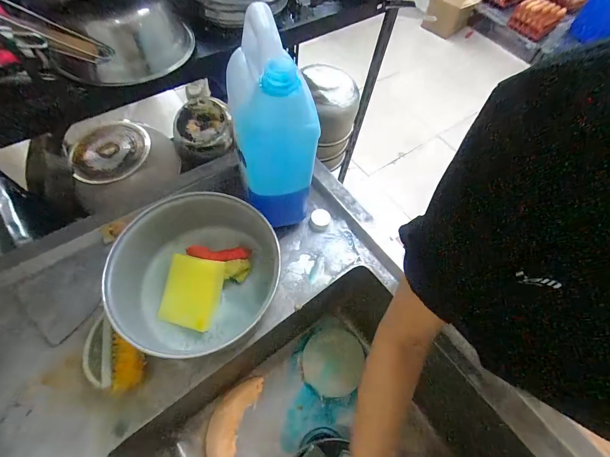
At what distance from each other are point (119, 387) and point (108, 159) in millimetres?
602

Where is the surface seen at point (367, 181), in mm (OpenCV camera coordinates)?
(389, -293, 1849)

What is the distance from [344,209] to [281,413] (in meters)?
0.521

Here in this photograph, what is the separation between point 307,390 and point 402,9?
3.119ft

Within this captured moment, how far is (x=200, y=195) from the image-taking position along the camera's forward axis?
46.8 cm

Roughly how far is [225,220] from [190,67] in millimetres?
296

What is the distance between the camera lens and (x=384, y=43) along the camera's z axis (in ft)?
2.646

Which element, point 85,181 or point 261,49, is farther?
point 85,181

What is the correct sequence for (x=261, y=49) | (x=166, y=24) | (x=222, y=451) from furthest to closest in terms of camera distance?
(x=222, y=451) → (x=166, y=24) → (x=261, y=49)

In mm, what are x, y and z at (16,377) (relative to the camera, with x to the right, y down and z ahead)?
(-421, 217, 433)

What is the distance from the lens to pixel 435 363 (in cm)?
49.3

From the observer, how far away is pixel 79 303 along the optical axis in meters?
0.512

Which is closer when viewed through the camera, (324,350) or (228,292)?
(228,292)

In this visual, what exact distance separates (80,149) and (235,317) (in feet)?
2.080

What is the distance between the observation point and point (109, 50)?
1.331 ft

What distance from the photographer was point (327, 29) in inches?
24.51

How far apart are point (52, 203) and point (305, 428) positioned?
837mm

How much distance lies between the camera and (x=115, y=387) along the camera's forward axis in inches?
16.52

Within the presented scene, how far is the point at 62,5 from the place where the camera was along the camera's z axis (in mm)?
432

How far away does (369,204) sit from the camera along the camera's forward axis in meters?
1.983

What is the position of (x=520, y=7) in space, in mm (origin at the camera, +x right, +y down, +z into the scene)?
(1493, -1536, 2059)

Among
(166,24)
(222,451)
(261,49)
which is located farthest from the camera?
(222,451)

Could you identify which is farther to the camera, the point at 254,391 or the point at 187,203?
the point at 254,391
